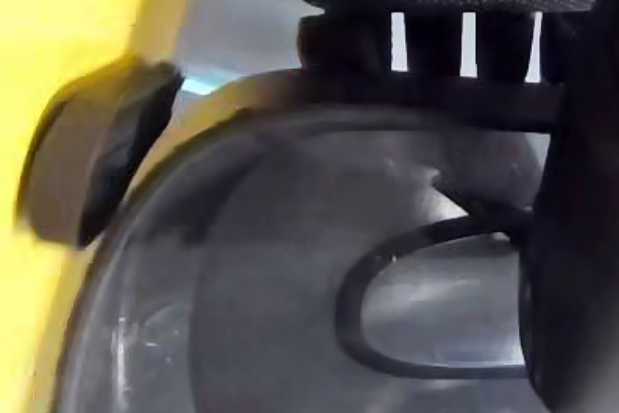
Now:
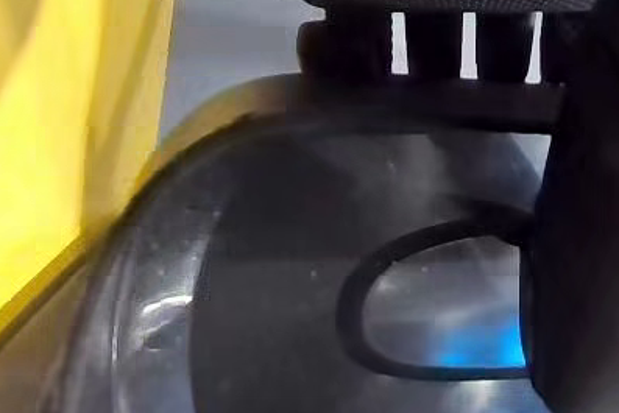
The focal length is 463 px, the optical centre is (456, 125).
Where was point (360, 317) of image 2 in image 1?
moved
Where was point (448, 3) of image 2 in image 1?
on the gripper
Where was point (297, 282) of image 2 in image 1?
moved
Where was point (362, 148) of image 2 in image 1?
moved
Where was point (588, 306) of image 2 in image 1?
on the gripper
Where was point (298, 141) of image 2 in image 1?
moved
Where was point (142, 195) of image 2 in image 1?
on the gripper
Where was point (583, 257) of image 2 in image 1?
on the gripper
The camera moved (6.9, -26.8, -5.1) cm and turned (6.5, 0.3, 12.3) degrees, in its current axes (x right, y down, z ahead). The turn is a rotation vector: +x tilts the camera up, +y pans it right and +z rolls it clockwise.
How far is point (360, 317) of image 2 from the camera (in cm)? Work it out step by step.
Match in image 1: it moved, so can't triangulate
Depth ≈ 9.2 cm
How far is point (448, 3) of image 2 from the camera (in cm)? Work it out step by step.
Match in image 1: it moves with the camera, so can't triangulate
Depth ≈ 6.2 cm
